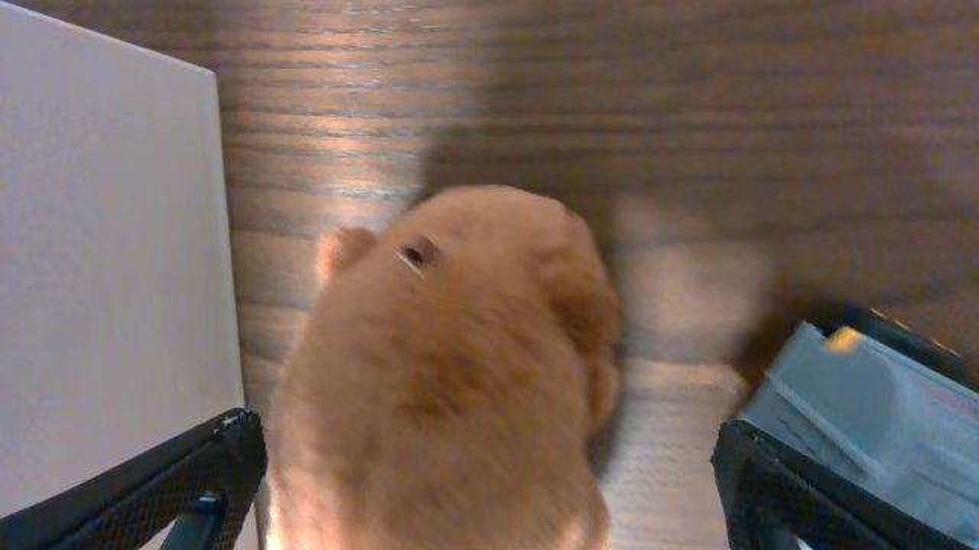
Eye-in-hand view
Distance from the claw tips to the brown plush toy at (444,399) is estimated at 0.014 m.
